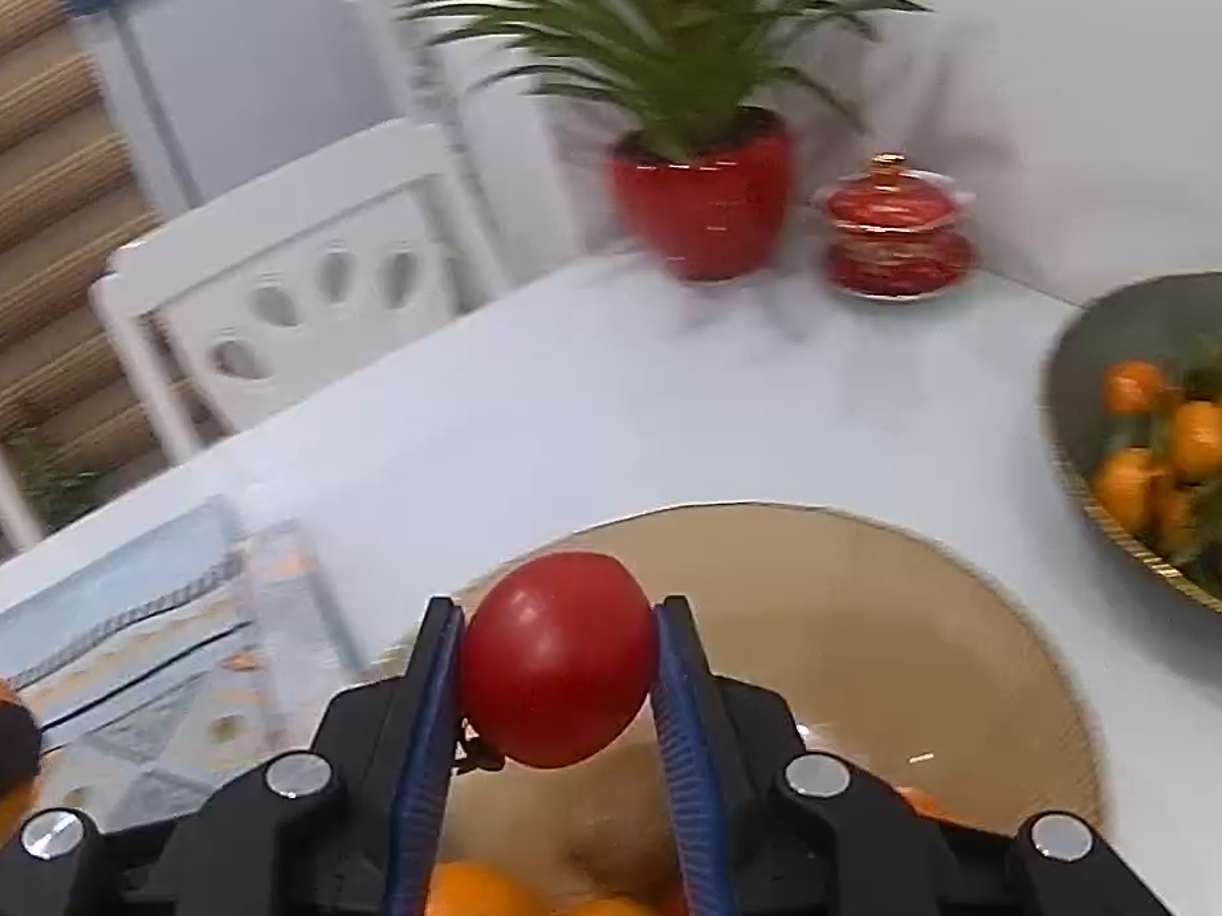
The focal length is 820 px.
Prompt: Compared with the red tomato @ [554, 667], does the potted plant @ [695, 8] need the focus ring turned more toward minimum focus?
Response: No.

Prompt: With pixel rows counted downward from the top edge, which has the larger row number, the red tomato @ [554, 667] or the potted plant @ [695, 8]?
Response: The red tomato.

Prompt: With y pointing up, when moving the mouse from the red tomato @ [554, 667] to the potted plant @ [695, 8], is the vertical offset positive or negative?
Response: Positive.

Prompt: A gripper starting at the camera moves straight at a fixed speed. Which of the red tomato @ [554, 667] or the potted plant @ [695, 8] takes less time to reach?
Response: The red tomato.

